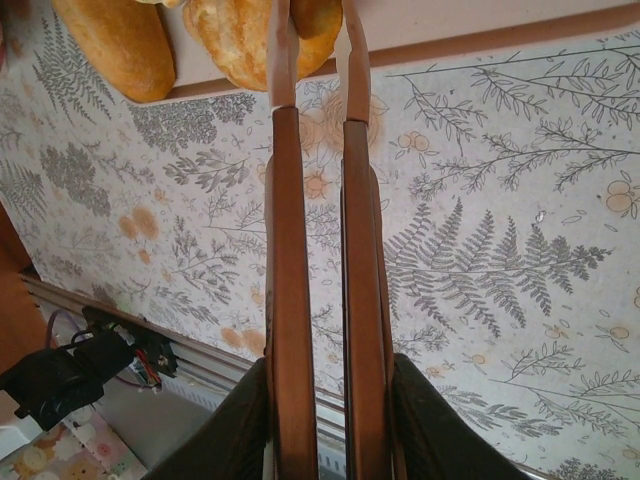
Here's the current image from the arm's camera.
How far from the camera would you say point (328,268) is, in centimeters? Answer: 31.5cm
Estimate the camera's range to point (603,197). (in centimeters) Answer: 19.4cm
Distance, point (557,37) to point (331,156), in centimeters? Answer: 14.0cm
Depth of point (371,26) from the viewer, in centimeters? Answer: 21.1cm
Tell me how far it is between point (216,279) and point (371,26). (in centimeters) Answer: 28.2cm
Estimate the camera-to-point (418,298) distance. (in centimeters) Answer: 28.2cm
